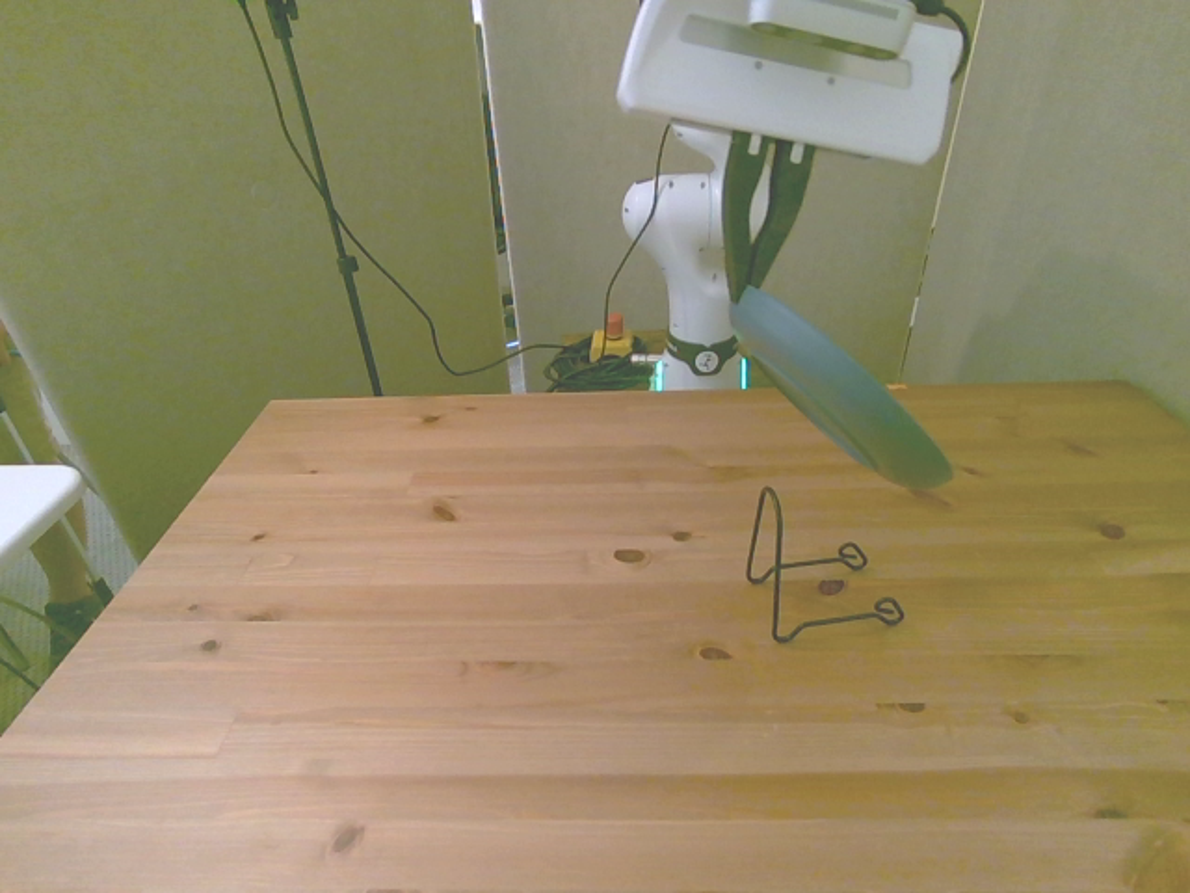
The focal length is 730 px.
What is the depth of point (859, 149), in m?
0.46
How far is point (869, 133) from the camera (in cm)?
42.9
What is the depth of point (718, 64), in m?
0.41
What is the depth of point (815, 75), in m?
0.42
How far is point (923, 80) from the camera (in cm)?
42.3
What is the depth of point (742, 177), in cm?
43.8
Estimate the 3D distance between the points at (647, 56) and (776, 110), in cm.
8.0
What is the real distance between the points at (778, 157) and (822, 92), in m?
0.04
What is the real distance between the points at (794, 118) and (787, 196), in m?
0.04
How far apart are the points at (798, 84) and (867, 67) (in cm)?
4.2
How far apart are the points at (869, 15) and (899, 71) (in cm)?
3.6
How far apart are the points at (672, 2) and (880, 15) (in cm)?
12.0
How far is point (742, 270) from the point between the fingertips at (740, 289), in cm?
1.6
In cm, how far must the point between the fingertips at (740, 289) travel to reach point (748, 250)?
2.7
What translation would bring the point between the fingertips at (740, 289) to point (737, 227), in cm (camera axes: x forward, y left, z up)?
-2.1, 0.7, 3.3
